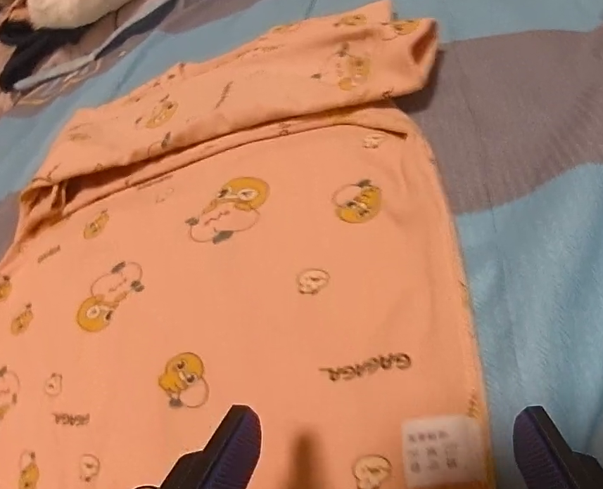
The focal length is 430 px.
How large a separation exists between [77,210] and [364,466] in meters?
0.29

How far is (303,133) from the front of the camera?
9.79 inches

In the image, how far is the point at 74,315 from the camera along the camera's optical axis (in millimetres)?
230

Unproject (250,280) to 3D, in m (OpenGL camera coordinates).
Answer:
(-0.023, -0.015, -0.190)

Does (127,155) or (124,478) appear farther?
(127,155)

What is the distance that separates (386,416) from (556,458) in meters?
0.07

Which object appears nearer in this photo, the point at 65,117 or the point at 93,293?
the point at 93,293

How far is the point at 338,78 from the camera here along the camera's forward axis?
27.5 cm

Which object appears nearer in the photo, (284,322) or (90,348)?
(284,322)

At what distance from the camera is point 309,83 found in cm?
27.4

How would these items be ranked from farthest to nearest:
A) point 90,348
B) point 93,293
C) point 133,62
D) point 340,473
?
point 133,62
point 93,293
point 90,348
point 340,473

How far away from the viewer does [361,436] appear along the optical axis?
13.0cm

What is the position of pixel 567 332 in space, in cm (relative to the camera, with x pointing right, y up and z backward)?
(8.5, -2.7, -11.9)

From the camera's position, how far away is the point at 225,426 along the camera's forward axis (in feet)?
0.33

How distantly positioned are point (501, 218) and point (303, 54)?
0.694 ft

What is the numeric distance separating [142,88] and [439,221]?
38.6 cm

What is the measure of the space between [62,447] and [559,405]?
21.7cm

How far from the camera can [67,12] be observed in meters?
0.62

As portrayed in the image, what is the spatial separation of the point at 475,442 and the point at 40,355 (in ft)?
0.79

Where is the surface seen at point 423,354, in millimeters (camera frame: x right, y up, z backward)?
(40, -37, -137)

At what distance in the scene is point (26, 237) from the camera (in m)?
0.33

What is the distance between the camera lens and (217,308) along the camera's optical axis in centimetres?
18.8

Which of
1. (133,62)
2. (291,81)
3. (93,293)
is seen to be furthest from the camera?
(133,62)
